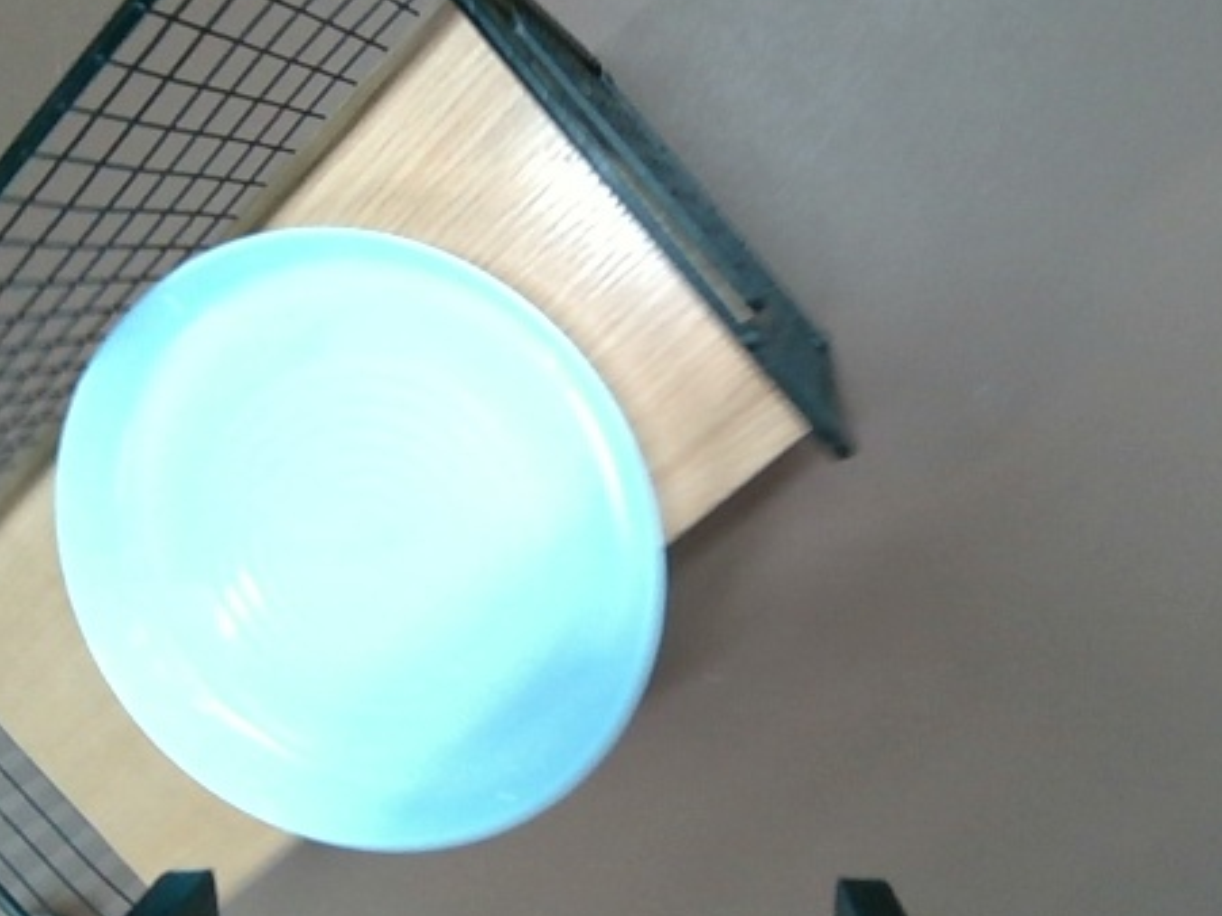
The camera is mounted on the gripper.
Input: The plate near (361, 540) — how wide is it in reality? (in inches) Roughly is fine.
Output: Just about 8 in.
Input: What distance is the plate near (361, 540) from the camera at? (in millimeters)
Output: Roughly 322 mm from the viewpoint.
